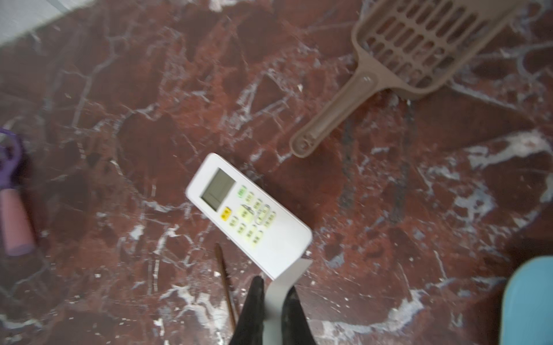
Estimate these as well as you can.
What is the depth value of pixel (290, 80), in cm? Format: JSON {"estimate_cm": 21.3}
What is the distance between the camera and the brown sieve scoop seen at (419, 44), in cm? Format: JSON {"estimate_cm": 17.8}
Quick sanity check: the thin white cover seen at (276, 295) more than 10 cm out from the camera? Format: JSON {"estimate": false}
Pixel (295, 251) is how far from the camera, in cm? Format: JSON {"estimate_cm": 17.2}
